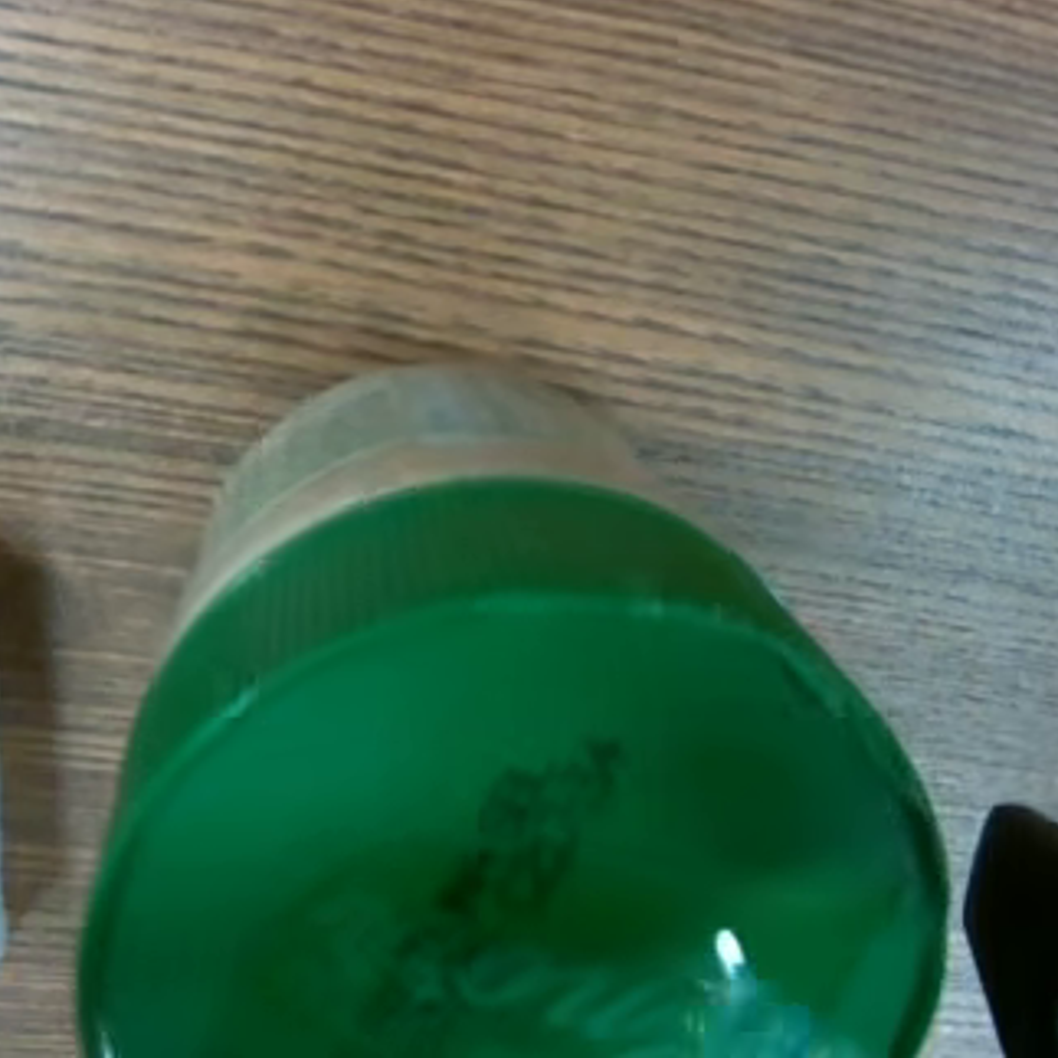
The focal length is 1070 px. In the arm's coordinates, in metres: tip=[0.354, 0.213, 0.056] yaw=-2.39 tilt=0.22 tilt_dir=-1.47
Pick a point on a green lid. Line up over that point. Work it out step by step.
Green lid: pixel (519, 764)
Spot straight below the gripper: (455, 856)
Error right in the image ≈ 0.001 m
Error up in the image ≈ 0.019 m
Image right, in the arm's axes = (cos(yaw), sin(yaw)) = (cos(-2.39), sin(-2.39)) = (-0.731, -0.683)
Image up, in the arm's axes = (-sin(yaw), cos(yaw)) = (0.683, -0.731)
Move = error right * image right + error up * image up = 0.001 * (-0.731, -0.683) + 0.019 * (0.683, -0.731) = (0.012, -0.015) m
New position = tip + move = (0.354, 0.213) + (0.012, -0.015) = (0.366, 0.198) m
Length of the move = sqrt(0.012^2 + (-0.015)^2) = 0.019 m
Lined up to begin with (within 0.02 m)? 0.019 < 0.02, so yes
